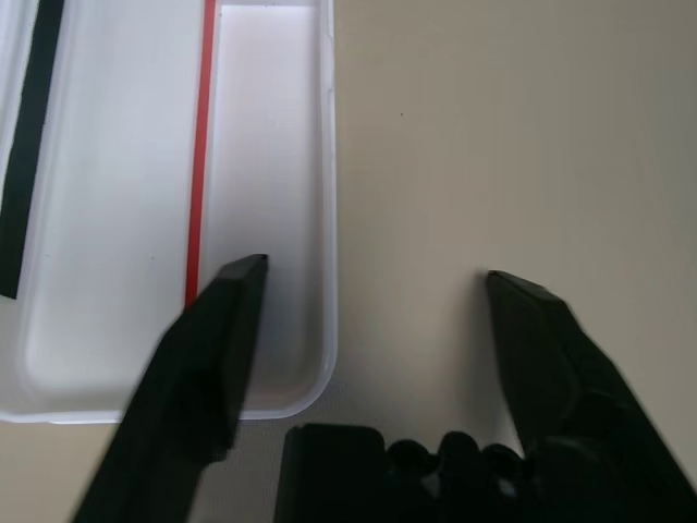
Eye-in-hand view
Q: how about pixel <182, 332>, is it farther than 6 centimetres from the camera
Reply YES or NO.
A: YES
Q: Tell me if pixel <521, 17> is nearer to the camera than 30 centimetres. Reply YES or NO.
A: YES
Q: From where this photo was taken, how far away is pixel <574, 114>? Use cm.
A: 13.8 centimetres
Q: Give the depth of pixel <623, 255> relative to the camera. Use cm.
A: 12.7 centimetres
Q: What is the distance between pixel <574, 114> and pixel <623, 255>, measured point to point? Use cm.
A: 4.7 centimetres
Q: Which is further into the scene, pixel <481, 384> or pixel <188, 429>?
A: pixel <481, 384>
